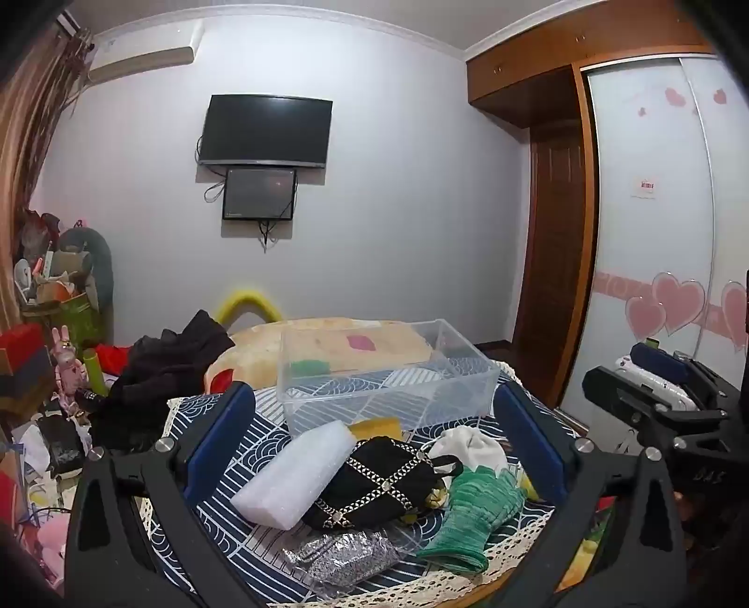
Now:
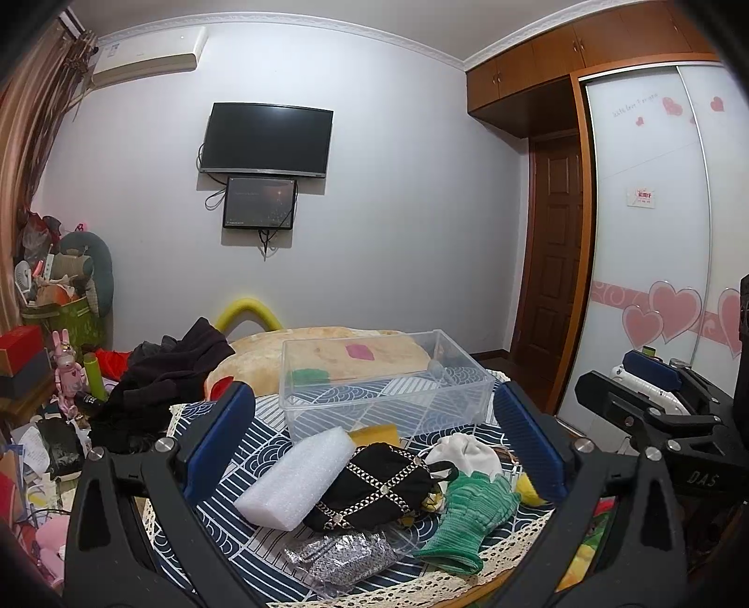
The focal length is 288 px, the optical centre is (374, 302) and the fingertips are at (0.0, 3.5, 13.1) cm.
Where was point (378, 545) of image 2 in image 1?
[380, 544]
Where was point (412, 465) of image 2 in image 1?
[414, 460]
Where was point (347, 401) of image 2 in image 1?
[347, 394]
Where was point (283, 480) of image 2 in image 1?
[282, 476]
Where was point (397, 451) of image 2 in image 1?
[399, 445]
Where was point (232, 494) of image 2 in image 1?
[230, 490]
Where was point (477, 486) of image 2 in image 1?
[482, 481]
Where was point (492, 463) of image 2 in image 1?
[497, 457]
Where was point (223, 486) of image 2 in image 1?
[221, 483]
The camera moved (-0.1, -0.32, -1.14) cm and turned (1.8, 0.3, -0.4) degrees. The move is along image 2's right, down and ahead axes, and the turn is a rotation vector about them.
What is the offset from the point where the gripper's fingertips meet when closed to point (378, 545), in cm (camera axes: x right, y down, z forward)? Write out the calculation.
Same point in image 1: (380, 544)
Lens distortion: too large to triangulate
Depth by eye ≈ 16.9 cm
Right of the camera ≈ 0.3 cm
Down from the camera ≈ 19.5 cm
From the fingertips = (right, down, depth) - fingertips = (0.3, 19.5, 16.9) - (0.0, 3.5, 13.1) = (0.3, 16.0, 3.8) cm
Would closing now pinch that exact spot? no
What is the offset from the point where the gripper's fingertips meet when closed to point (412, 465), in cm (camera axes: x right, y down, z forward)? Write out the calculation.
Same point in image 1: (414, 460)
Lens distortion: too large to triangulate
Depth by eye ≈ 23.6 cm
Right of the camera ≈ 3.5 cm
Down from the camera ≈ 15.2 cm
From the fingertips = (right, down, depth) - fingertips = (3.5, 15.2, 23.6) - (0.0, 3.5, 13.1) = (3.5, 11.7, 10.5) cm
Would closing now pinch that exact spot? no
